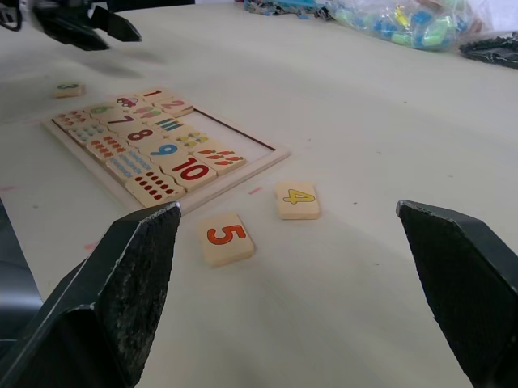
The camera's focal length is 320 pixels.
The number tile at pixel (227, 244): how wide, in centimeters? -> Approx. 2.7 centimeters.
